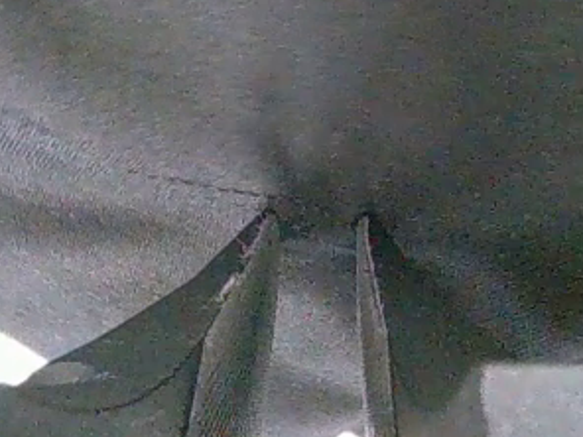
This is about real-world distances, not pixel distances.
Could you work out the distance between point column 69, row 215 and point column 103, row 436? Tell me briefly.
Estimated: 92mm.
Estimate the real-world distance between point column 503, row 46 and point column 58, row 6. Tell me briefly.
Around 69mm, point to point.
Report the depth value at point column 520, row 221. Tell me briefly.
Roughly 126mm.
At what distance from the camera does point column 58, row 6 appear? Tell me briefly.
Roughly 121mm from the viewpoint.
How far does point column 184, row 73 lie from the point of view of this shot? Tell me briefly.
Close to 124mm.
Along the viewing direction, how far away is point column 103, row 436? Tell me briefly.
67mm.
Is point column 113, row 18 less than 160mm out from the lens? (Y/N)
Y.
